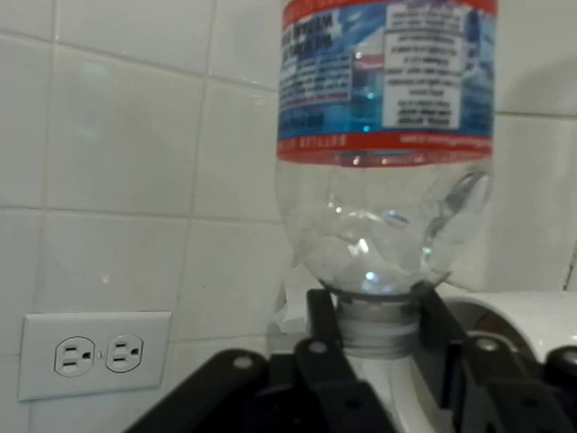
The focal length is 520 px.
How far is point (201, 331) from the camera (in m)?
0.447
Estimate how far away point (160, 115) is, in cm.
38.0
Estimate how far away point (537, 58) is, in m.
0.295
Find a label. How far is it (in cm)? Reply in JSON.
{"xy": [387, 61], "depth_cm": 13.2}
